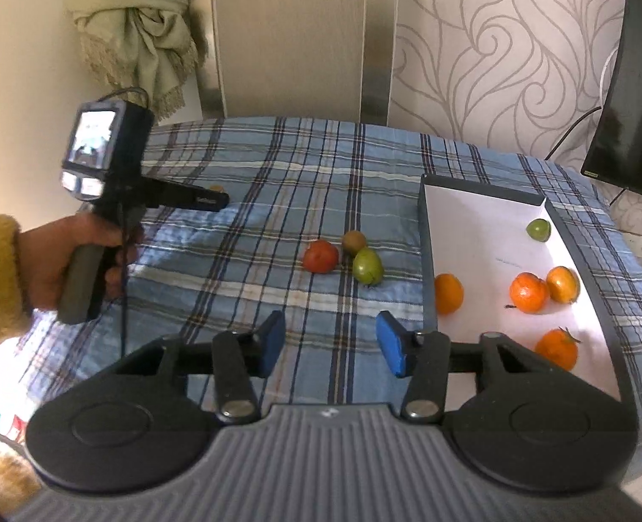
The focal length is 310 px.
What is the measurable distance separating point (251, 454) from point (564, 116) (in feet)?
2.540

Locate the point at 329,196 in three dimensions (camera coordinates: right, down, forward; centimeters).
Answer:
(1.0, -7.7, 37.4)

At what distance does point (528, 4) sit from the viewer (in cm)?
33.8

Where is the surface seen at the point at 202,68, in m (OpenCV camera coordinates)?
(-0.243, -0.380, 0.512)

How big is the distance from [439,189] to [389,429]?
33.5cm

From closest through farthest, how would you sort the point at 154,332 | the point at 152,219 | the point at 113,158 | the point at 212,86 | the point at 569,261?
the point at 113,158 → the point at 154,332 → the point at 569,261 → the point at 152,219 → the point at 212,86

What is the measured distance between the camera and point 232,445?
4.7 centimetres

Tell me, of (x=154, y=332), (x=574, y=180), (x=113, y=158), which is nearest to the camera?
(x=113, y=158)

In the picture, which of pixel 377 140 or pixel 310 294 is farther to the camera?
pixel 377 140

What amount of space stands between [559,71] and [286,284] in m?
0.672

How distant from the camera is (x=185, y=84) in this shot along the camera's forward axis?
528mm

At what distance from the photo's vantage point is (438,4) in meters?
0.399

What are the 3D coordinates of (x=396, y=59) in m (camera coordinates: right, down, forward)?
(0.142, -0.383, 0.500)

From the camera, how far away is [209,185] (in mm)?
396

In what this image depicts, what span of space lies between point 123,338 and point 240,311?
0.110 m

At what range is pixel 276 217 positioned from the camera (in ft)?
1.137

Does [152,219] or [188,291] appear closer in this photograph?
[188,291]

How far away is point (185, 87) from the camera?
53.2 centimetres

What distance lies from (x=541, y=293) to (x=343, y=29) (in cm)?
50.6

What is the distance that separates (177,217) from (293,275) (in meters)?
0.175

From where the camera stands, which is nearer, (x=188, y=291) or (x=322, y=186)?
(x=188, y=291)

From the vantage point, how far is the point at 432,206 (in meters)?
0.337

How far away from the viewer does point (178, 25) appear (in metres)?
0.401
